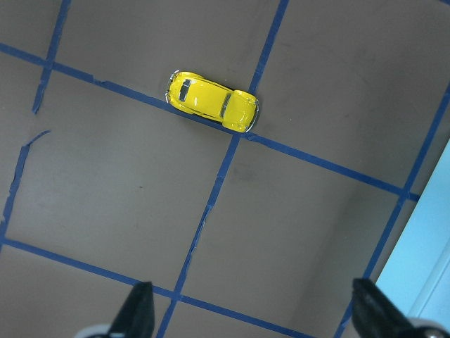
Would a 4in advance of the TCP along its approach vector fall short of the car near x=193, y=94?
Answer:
yep
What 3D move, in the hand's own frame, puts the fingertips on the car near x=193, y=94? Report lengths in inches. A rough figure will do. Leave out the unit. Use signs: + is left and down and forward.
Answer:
(2, -5, 9)
